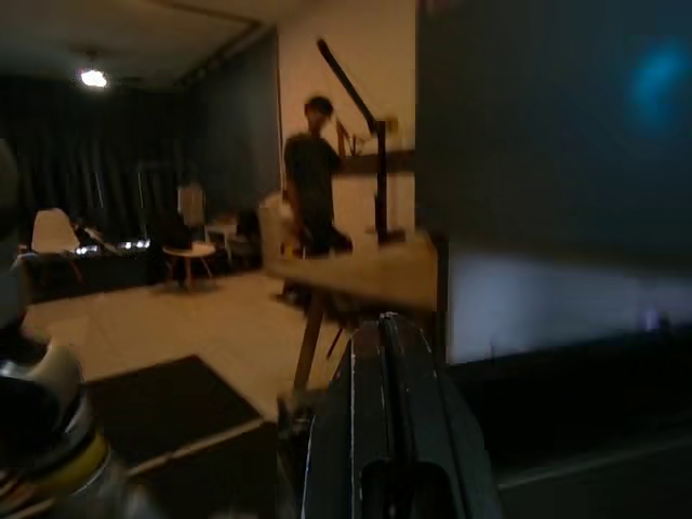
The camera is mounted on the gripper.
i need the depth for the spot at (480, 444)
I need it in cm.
7.2 cm
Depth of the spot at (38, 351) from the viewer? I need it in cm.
31.5 cm
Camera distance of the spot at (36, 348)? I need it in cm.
31.5 cm
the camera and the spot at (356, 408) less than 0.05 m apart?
nope
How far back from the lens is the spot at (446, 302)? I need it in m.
0.719 m
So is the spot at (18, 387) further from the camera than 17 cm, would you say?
yep
